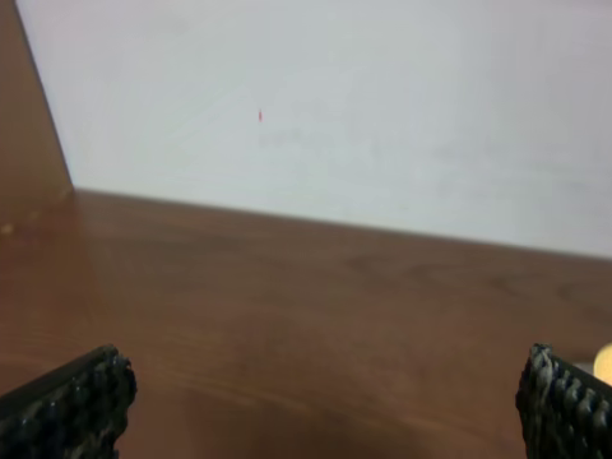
Between the spot at pixel (371,75) and the spot at pixel (300,177), what's closest to the camera?
Answer:
The spot at pixel (371,75) is closer to the camera.
The spot at pixel (18,293) and the spot at pixel (286,233): which one is nearer to the camera?
Answer:
The spot at pixel (18,293), I think.
Can you tell how far the spot at pixel (528,297) is from the camera, in centimeters?
Answer:
The spot at pixel (528,297) sits about 54.3cm away.
What's the z-distance of the spot at pixel (596,240) from the camera, in centimeters?
Answer:
About 60.9cm.
Based on this photo, what's the distance between the spot at pixel (596,240) and the spot at pixel (313,301), in centimeters?
Answer:
It's about 45.3cm.
How far off is the spot at pixel (313,301) from whoever took this picture, in centimeters?
Answer:
Its depth is about 52.9cm.
